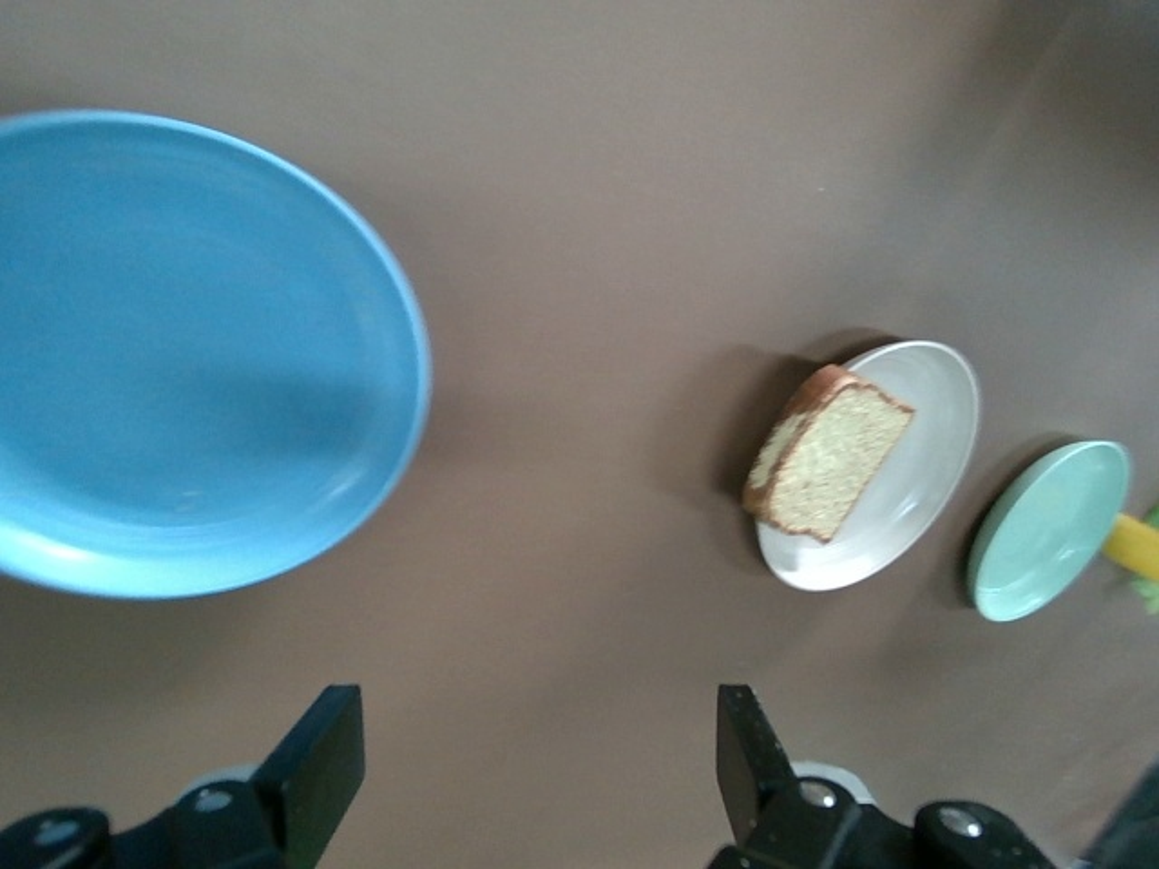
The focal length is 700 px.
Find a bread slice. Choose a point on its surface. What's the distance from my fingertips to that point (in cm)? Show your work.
Where the fingertips would meet: at (541, 707), depth ≈ 16.4 cm
Bread slice: at (835, 433), depth ≈ 42.1 cm
Ahead = object depth - fingertip depth = 42.1 - 16.4 = 25.7 cm
Right of the fingertips ≈ 16.0 cm
Down from the fingertips ≈ -6.7 cm
Straight-line distance = √(ahead² + right² + down²) = √(25.7² + 16.0² + (-6.7)²) = 31.0 cm
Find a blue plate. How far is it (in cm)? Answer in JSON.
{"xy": [214, 357], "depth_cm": 29.3}
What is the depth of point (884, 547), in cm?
54.9
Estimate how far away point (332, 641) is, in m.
0.388
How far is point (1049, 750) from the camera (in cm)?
99.8
